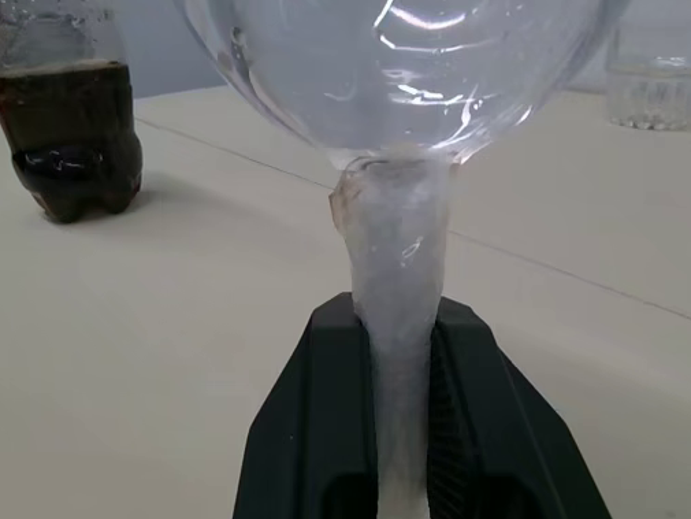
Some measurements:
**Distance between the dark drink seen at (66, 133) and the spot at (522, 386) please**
About 30.7 cm

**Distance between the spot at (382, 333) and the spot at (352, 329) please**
About 0.5 cm

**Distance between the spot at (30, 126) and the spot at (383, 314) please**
About 29.4 cm

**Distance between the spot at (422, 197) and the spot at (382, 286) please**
About 1.4 cm

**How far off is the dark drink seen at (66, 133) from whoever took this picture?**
About 30.2 cm

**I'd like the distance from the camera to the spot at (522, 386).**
About 7.0 cm

